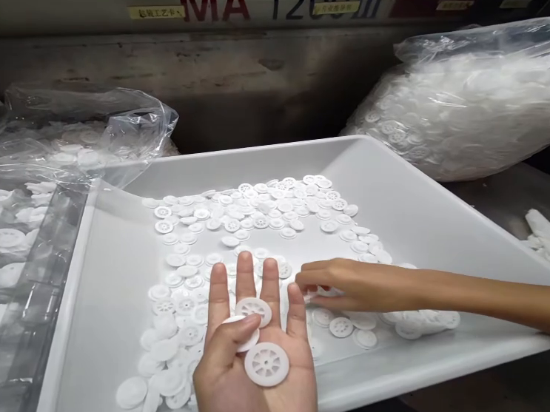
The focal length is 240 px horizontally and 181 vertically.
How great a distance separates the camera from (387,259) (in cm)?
36.3

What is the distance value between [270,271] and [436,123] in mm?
384

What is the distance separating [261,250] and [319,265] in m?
0.11

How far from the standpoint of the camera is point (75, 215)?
27.3cm

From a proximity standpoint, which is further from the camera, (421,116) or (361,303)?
(421,116)

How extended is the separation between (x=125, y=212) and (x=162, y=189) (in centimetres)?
9.6

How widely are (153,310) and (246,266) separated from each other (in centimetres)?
16.8

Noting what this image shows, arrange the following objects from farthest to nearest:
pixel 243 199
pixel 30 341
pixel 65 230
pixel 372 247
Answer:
pixel 243 199, pixel 372 247, pixel 65 230, pixel 30 341

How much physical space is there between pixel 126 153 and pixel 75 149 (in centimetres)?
6.8

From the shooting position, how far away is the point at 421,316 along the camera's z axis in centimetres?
30.1

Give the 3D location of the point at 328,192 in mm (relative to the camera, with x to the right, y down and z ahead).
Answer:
(96, -32, 461)

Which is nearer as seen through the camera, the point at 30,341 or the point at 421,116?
the point at 30,341

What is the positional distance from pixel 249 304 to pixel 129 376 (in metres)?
0.17

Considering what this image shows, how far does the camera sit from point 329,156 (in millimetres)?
461

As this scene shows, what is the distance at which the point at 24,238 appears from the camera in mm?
222

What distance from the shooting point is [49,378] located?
0.16 metres

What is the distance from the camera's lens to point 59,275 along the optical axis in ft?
0.71

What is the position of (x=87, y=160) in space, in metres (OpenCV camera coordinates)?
(-0.282, -0.091, 0.328)

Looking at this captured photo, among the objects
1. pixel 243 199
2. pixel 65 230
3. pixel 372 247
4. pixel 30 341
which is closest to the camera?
pixel 30 341

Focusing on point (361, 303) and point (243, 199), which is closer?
point (361, 303)

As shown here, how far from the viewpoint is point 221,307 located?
0.578 feet

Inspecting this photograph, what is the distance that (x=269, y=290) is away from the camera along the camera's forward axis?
182 millimetres

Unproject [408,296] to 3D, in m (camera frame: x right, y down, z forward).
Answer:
(0.115, 0.106, 0.219)
